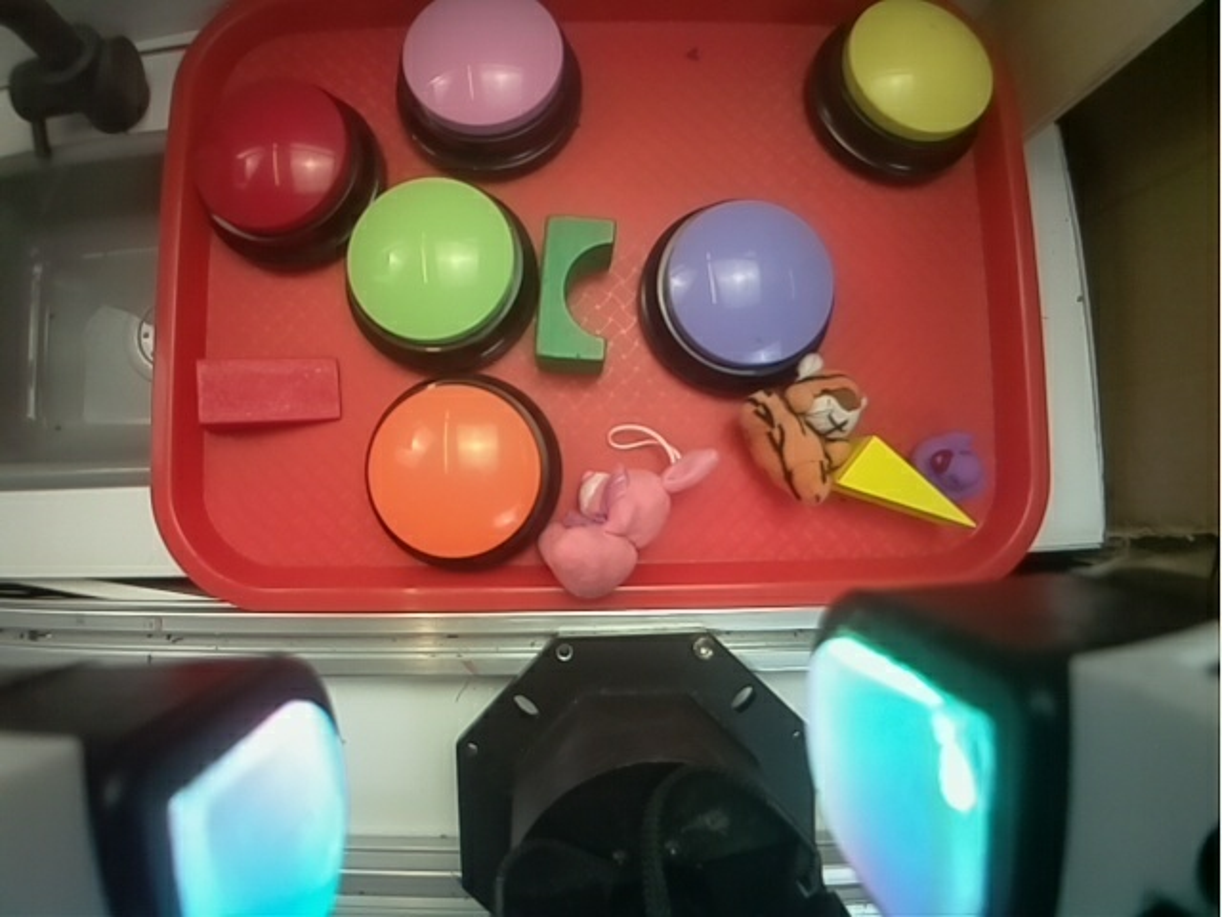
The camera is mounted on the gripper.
the orange button breadth ... 3.1 inches
the orange button observed depth ... 10.1 inches
range the toy near [608, 526] to the orange button near [455, 469] ... 2.6 inches
